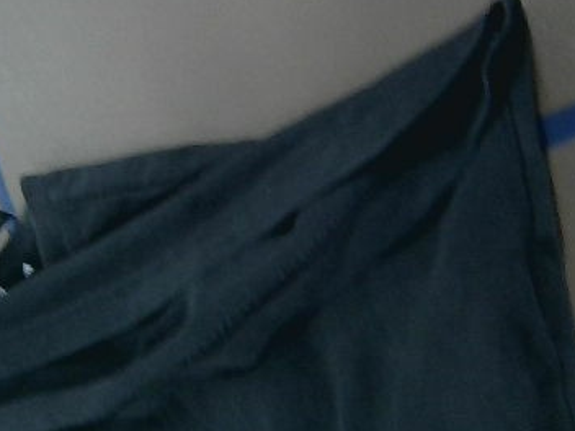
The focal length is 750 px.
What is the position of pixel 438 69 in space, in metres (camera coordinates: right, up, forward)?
(0.045, 0.044, 0.230)

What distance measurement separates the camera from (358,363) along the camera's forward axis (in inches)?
10.24

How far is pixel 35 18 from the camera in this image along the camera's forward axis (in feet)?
1.088

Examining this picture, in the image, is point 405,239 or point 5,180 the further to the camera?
point 5,180

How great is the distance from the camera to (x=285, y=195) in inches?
10.36

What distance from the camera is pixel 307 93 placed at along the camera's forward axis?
0.860 ft

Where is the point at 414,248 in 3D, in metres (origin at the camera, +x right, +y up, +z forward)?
(0.041, -0.011, 0.247)

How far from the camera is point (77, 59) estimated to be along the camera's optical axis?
32.1 centimetres

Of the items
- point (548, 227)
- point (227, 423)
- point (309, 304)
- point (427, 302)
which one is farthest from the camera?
point (227, 423)

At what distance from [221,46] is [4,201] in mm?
149

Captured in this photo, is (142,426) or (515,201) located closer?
(515,201)

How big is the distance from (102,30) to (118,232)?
85 mm

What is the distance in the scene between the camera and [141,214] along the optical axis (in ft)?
1.001

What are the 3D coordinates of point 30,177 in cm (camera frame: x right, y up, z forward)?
(-11.7, 1.7, 33.8)

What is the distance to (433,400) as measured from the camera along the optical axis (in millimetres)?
244

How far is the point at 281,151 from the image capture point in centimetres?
26.4

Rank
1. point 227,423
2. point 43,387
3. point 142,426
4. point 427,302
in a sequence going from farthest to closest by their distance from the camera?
point 43,387
point 142,426
point 227,423
point 427,302

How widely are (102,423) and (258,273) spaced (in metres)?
0.117

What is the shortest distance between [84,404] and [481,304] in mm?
186

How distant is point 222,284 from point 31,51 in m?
0.147

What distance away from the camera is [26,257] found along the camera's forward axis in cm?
35.1

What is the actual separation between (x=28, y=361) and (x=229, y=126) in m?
0.157
